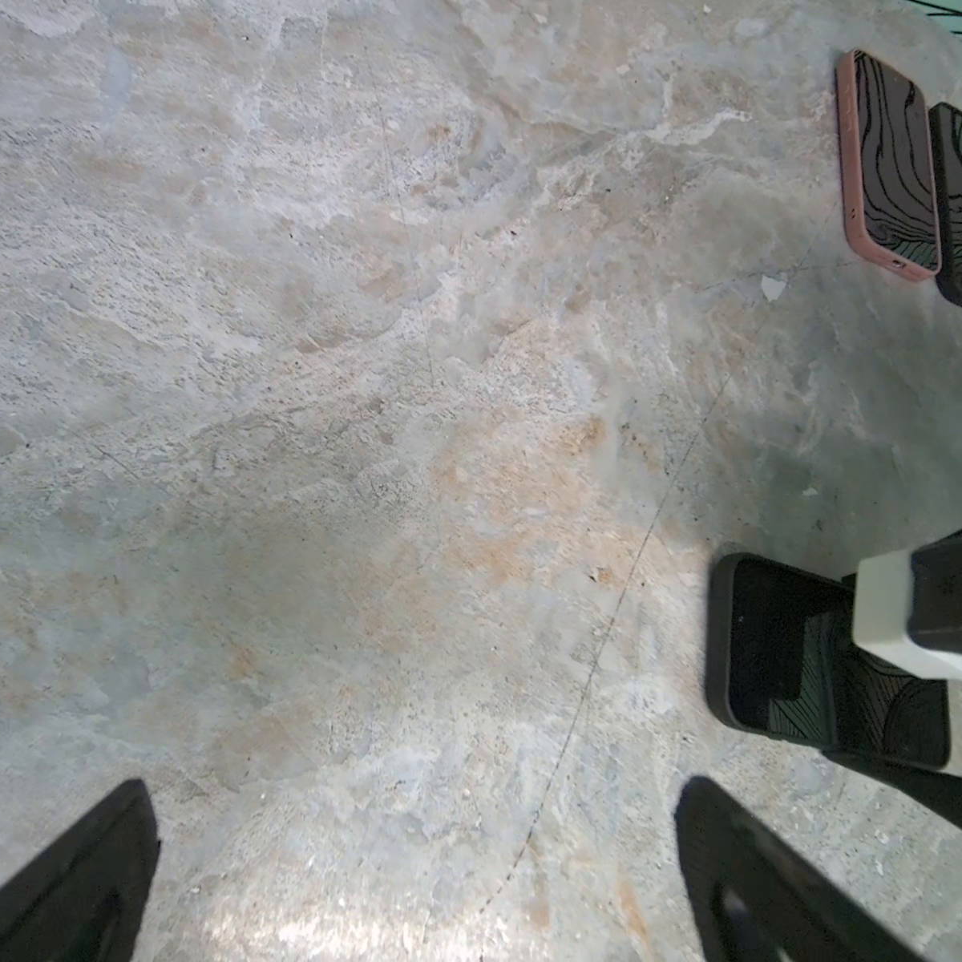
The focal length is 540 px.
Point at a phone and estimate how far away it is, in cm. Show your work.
Position in the image: (885, 125)
Endpoints: (878, 60), (895, 272)
Span in pixels = sqrt((895 - 878)^2 + (272 - 60)^2) = 213 px
Actual span ≈ 14.9 cm
Depth = focal length * actual span / span in pixels = 540 * 14.9 / 213 = 37.8 cm
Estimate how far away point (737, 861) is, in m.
0.075
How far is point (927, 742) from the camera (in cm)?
26.8
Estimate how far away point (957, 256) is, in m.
0.363
